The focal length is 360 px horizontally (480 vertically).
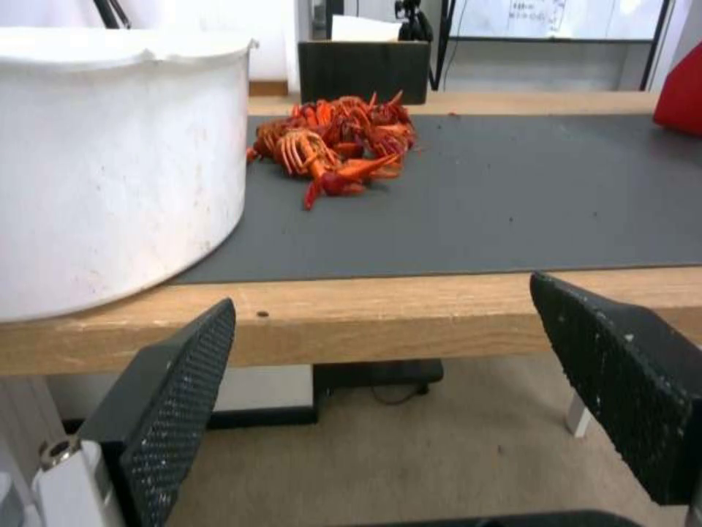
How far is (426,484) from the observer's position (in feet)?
3.179

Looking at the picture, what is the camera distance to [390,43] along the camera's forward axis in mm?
602

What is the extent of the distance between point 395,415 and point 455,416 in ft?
0.623

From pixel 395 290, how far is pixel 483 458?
0.999 m

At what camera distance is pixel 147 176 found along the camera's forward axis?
0.544ft

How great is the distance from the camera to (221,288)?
0.198 meters

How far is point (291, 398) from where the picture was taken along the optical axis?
1.093 m

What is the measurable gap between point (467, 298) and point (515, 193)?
0.471 feet

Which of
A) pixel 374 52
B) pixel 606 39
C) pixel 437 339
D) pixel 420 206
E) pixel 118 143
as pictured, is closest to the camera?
pixel 118 143

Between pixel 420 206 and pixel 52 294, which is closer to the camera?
pixel 52 294

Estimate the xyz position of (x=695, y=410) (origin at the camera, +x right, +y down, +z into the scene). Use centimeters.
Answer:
(6.3, 2.0, 6.4)

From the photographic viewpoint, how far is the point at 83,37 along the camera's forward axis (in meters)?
0.285

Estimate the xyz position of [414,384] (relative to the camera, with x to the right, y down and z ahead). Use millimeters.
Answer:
(225, 308, 1227)

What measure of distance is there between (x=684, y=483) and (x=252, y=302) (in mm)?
168

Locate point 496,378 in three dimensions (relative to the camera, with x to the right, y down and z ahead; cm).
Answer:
(52.1, 30.1, 125.7)

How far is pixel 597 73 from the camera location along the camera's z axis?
2883 mm

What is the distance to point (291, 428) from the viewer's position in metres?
1.103

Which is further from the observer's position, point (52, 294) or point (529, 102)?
point (529, 102)

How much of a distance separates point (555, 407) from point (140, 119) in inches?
52.75

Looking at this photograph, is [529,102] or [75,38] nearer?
[75,38]

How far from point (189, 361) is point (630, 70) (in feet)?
12.510

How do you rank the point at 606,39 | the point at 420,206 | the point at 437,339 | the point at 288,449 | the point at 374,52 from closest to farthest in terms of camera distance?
the point at 437,339 → the point at 420,206 → the point at 374,52 → the point at 288,449 → the point at 606,39

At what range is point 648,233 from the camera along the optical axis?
243 millimetres
